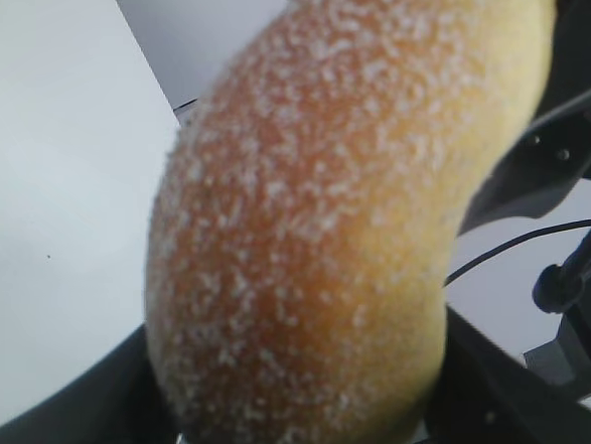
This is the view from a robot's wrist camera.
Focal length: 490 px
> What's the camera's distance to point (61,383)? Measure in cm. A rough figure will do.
39
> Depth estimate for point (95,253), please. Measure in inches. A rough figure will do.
19
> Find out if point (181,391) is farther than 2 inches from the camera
yes
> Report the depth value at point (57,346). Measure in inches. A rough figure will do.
16
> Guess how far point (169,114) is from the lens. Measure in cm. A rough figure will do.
72
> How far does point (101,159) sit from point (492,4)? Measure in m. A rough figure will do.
0.52
